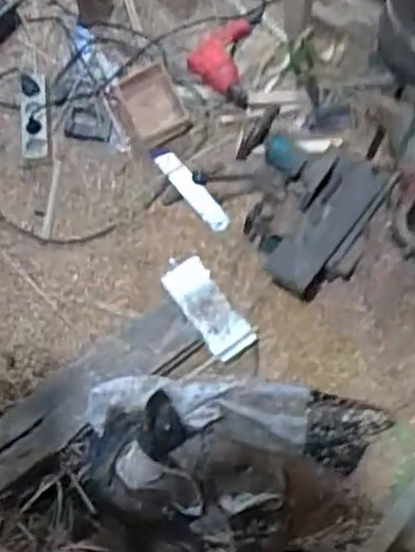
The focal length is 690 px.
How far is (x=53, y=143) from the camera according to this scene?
1.536 metres

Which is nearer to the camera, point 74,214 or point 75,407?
point 75,407

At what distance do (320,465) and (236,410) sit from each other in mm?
183

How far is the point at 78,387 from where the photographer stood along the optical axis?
1251 mm

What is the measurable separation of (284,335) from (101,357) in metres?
0.350

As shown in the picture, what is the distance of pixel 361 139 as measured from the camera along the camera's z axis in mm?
1476

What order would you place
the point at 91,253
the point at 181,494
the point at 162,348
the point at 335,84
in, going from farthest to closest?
the point at 335,84 → the point at 91,253 → the point at 162,348 → the point at 181,494

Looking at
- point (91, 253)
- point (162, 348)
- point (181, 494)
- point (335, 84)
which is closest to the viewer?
point (181, 494)

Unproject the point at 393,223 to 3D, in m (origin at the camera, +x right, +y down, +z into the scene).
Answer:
(0.320, -0.086, 1.222)

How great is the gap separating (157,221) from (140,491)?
0.575 m

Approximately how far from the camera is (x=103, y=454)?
1.195 metres

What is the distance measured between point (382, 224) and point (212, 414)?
441 millimetres

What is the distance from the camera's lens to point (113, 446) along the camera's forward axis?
1196 mm

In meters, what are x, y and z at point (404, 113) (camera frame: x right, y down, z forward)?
(0.269, -0.218, 0.987)

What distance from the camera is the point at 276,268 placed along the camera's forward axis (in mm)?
1227

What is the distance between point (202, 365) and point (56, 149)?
23.80 inches

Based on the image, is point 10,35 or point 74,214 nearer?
point 74,214

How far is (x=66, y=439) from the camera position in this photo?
121.3cm

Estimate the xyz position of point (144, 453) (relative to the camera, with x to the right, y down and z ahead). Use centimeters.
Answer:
(-10.9, 30.6, 115.5)

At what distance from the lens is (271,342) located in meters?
1.326

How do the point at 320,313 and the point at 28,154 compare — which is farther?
the point at 28,154

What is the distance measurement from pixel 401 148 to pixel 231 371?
1.635ft

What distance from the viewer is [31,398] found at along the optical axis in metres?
1.284
